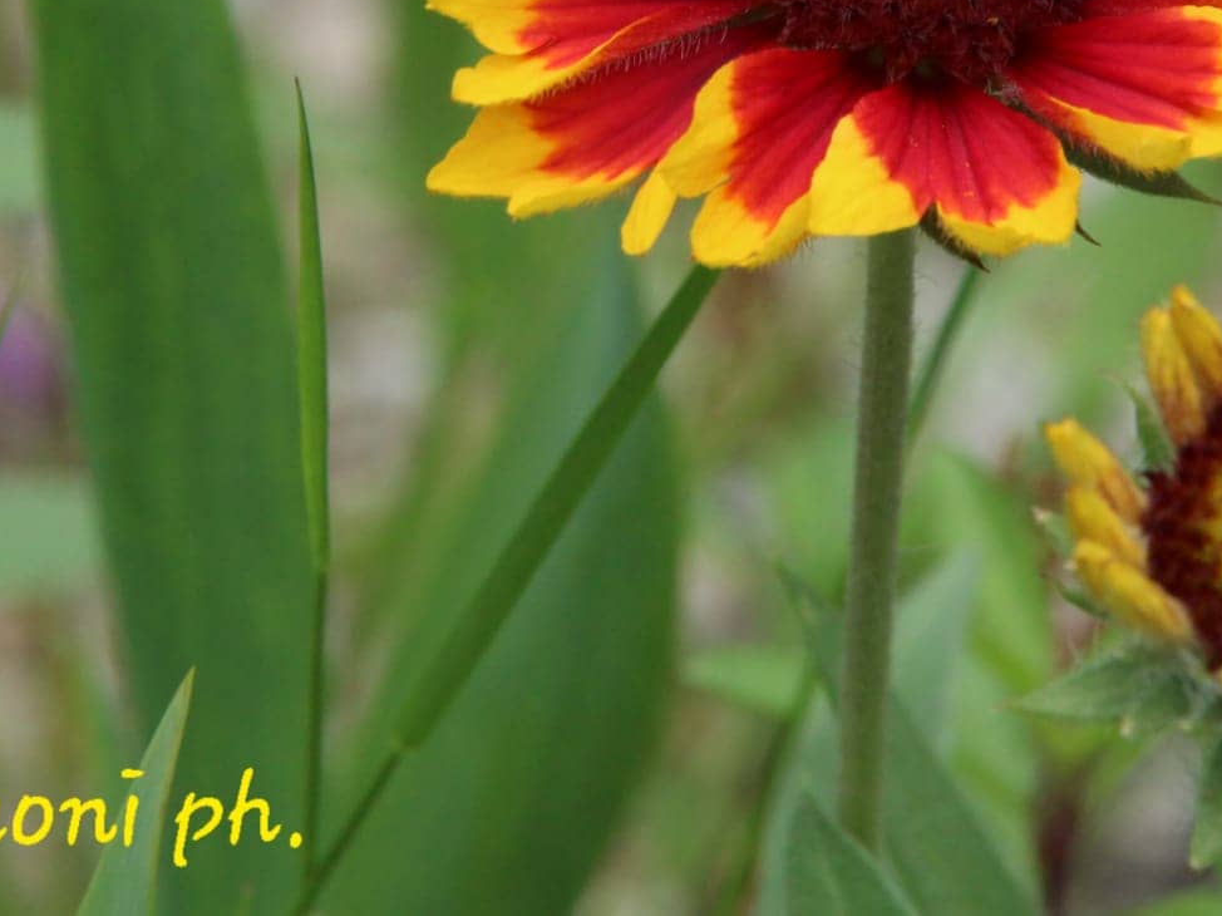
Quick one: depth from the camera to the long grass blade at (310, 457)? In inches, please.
The z-distance from the camera to the long grass blade at (310, 457) is 9.5 inches.
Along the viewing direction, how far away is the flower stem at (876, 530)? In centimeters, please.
In camera coordinates, the flower stem at (876, 530) has a depth of 24.3 centimeters.
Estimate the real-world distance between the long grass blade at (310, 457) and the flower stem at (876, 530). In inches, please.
Between the long grass blade at (310, 457) and the flower stem at (876, 530), the distance is 1.5 inches.
